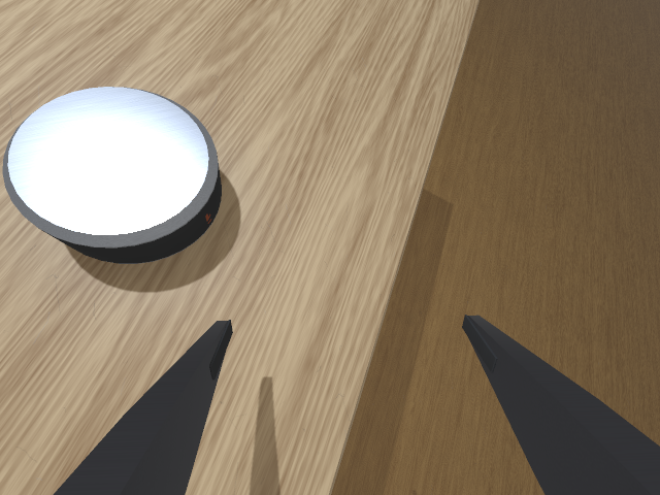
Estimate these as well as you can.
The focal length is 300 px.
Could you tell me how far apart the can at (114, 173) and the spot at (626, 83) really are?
2.834 meters

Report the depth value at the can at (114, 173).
0.132 meters

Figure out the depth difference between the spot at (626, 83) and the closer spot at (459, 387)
0.930 meters

